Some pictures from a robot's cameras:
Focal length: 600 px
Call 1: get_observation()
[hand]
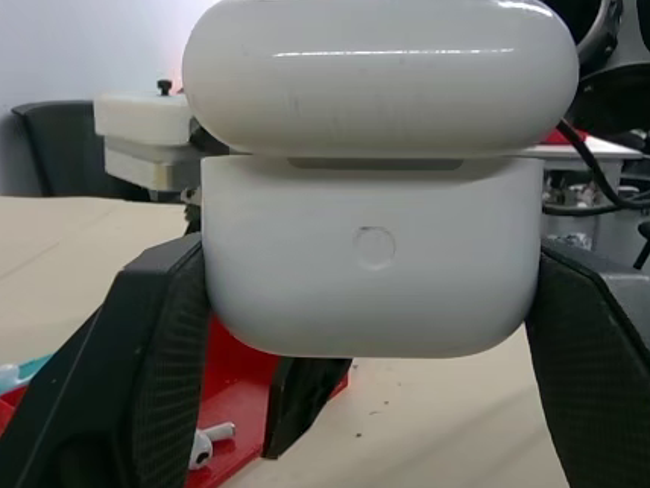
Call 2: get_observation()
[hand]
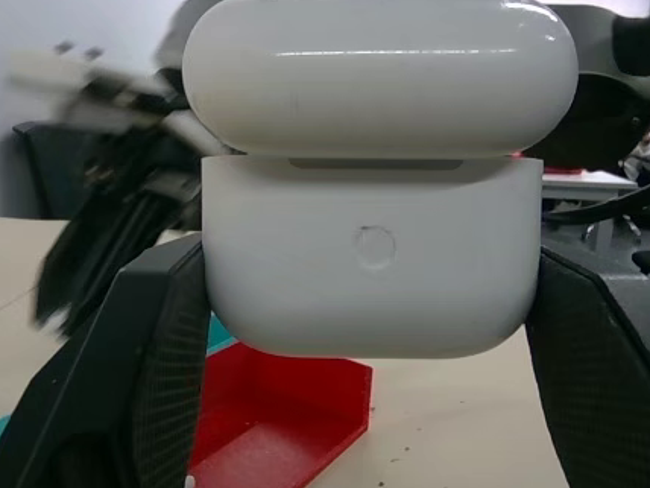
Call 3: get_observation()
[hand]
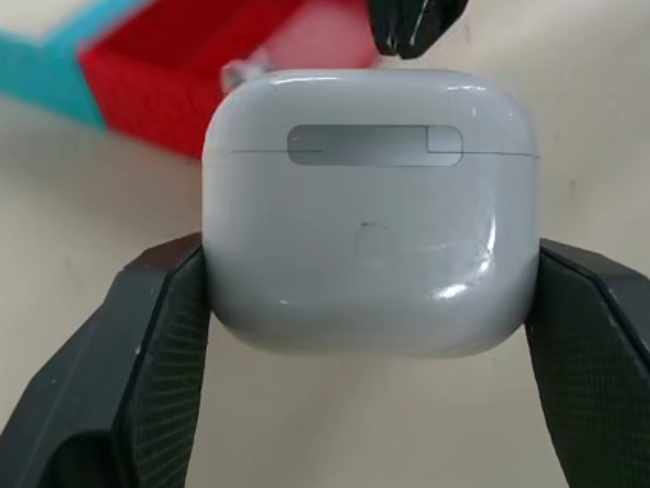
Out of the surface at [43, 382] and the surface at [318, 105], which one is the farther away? surface at [318, 105]
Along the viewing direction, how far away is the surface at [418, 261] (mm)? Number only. 88
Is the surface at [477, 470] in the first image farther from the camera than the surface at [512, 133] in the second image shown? Yes
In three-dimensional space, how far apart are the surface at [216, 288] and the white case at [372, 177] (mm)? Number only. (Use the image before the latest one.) 29
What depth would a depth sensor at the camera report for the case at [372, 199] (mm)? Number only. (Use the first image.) 84
